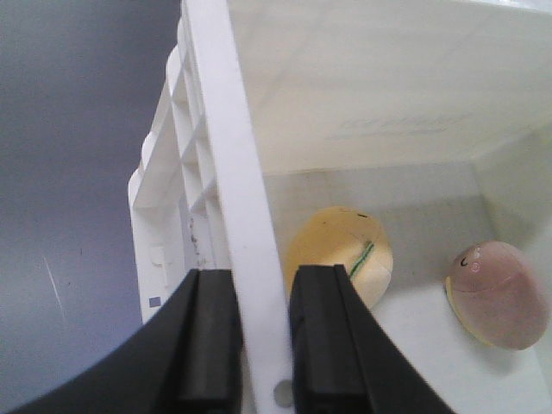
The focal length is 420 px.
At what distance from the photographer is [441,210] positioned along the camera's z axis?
45.2cm

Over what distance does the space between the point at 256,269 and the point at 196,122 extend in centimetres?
5.7

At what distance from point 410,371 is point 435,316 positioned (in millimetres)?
360

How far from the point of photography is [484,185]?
469 millimetres

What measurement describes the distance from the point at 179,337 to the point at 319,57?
0.589 ft

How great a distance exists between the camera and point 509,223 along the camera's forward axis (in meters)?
0.448

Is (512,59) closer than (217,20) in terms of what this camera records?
No

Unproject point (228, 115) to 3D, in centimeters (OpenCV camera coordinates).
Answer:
(-1.0, -2.0, 11.5)

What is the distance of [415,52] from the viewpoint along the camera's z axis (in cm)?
24.0

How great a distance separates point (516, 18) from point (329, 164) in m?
0.194

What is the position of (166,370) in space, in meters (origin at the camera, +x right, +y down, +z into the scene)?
(-0.016, 0.029, 0.068)

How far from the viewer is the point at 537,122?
405 mm

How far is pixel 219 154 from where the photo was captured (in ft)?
0.367

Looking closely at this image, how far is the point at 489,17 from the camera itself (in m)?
0.223

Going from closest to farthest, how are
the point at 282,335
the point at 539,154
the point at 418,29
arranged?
1. the point at 282,335
2. the point at 418,29
3. the point at 539,154

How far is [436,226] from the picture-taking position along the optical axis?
44.4cm

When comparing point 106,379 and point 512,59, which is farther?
point 512,59

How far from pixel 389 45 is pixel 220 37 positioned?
0.441ft

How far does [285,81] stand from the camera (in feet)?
0.800

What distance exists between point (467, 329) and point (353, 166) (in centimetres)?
17.8

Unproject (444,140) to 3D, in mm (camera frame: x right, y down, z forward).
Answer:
(169, -45, 402)

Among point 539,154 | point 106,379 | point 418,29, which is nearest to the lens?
point 106,379

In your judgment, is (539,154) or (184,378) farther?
(539,154)
